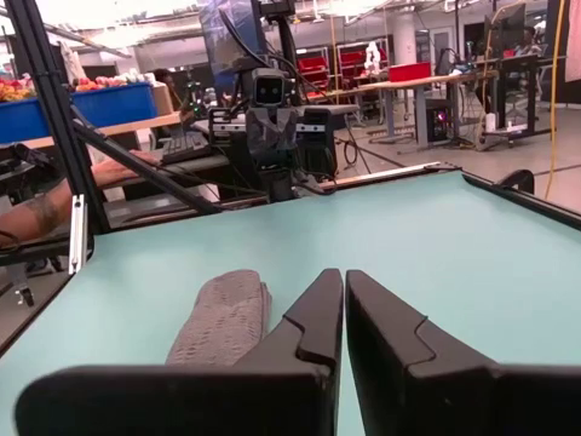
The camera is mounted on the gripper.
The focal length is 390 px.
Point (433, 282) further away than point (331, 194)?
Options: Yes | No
No

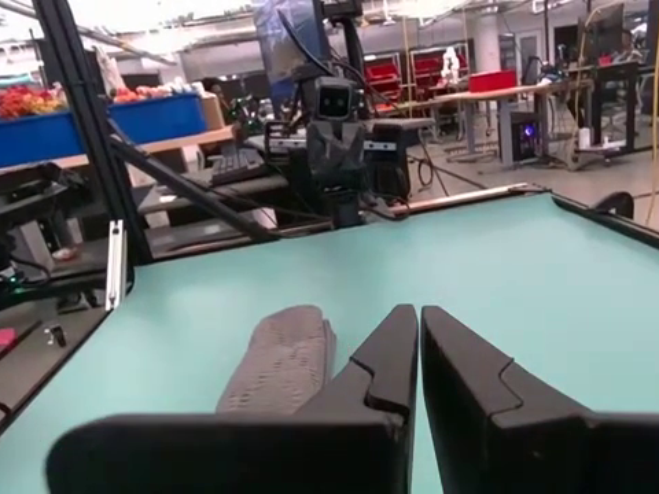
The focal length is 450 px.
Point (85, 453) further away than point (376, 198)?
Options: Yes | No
No

